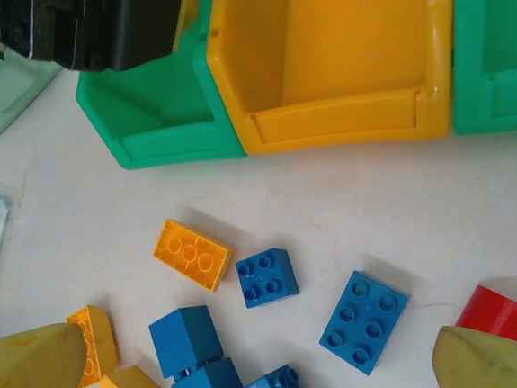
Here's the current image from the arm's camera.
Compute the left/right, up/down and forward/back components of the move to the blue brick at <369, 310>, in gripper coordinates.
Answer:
Right by 6.1 cm, down by 6.1 cm and forward by 8.2 cm.
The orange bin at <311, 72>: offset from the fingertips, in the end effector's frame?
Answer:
Right by 3.7 cm, up by 5.1 cm and forward by 20.2 cm.
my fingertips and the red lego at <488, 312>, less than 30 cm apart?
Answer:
Yes.
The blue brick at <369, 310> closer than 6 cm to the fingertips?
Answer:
No.
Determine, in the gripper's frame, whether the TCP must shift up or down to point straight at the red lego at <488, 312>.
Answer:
Down.
